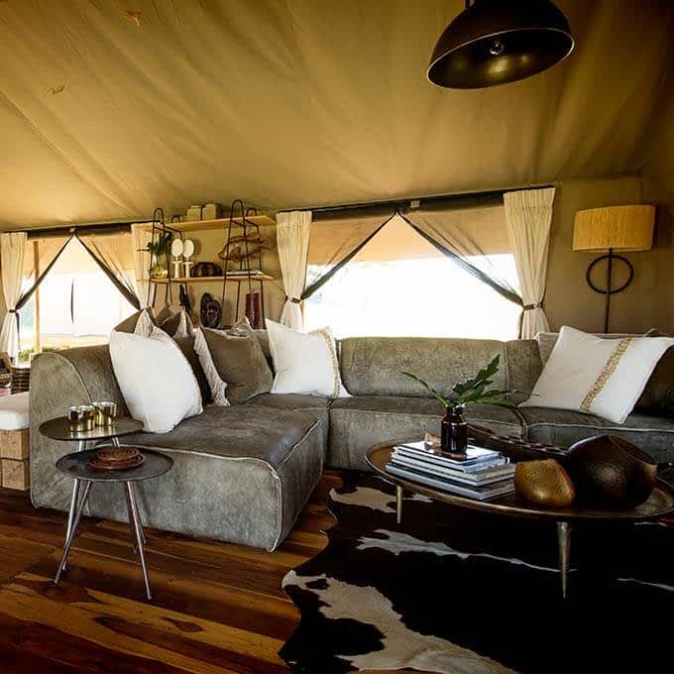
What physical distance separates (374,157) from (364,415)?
7.06 feet

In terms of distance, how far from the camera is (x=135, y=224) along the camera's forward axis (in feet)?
16.4

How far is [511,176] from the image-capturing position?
151 inches

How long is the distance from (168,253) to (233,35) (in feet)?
7.89

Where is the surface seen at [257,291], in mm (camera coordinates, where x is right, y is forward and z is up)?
(-793, 4727, 448)

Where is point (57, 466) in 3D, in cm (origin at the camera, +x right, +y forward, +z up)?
(-98, 166, -45)

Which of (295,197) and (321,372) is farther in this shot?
(295,197)

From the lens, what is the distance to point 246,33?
115 inches

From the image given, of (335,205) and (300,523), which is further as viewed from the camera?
(335,205)

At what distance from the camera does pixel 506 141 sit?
349 cm

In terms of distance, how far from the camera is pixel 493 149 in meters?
3.59

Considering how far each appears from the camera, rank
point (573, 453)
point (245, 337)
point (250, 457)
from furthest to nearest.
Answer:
point (245, 337) > point (250, 457) > point (573, 453)

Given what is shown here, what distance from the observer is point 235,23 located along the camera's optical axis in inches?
113

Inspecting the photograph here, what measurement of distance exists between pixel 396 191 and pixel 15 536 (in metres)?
3.59

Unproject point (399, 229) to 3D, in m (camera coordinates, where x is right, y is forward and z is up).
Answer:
(0.58, 4.36, 0.99)

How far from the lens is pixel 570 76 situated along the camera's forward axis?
9.37 feet

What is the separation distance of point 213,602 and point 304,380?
1.75 meters

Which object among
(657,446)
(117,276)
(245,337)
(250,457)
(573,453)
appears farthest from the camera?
(117,276)

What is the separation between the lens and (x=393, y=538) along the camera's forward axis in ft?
6.72

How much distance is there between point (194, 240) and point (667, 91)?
4079mm

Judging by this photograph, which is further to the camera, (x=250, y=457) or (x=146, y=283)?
(x=146, y=283)

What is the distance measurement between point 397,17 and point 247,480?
259 cm

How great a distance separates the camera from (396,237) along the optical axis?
4375 mm
